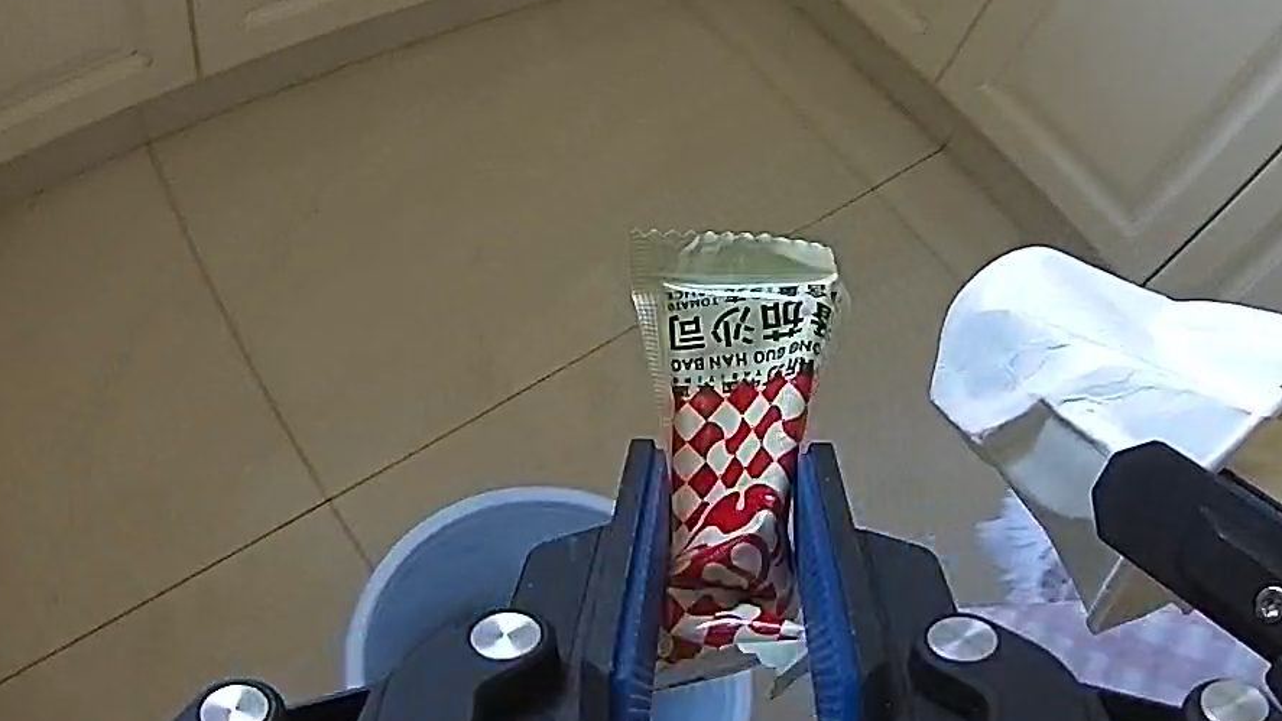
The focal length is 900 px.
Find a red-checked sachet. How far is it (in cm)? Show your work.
Pixel: (736, 406)
Edges: (732, 231), (762, 627)
Apparent span = sqrt((762 - 732)^2 + (627 - 231)^2) = 397 px
Real span: about 5.7 cm
Depth = focal length * real span / apparent span = 900 * 5.7 / 397 = 12.9 cm
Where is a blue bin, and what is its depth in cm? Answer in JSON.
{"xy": [425, 580], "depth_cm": 53.9}
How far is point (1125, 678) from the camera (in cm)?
29.2
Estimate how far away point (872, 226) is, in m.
1.152
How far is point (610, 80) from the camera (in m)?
1.153
